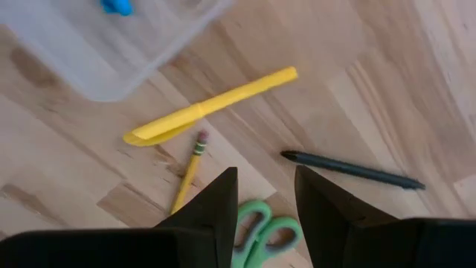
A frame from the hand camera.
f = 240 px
Input: If the yellow pen at (161,129) rolls and bumps the black pen at (305,158), does the black pen at (305,158) get pushed right or left as the camera sees it?
Output: right
Input: Scanning the image from left to right, is the black pen at (305,158) passed before the yellow pen at (161,129)?
Output: no
